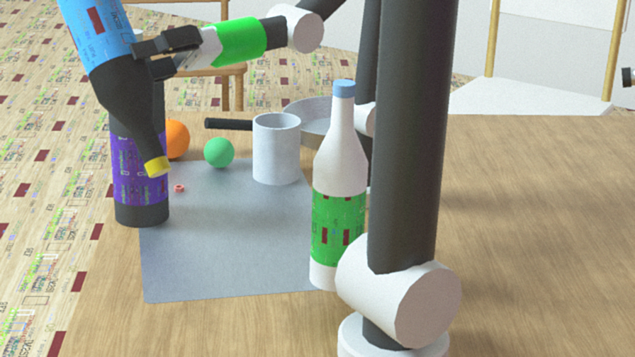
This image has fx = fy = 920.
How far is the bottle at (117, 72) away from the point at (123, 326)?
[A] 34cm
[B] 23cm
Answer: A
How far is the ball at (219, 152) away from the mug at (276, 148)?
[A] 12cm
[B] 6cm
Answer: A
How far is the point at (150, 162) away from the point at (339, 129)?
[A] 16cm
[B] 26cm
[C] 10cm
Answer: B
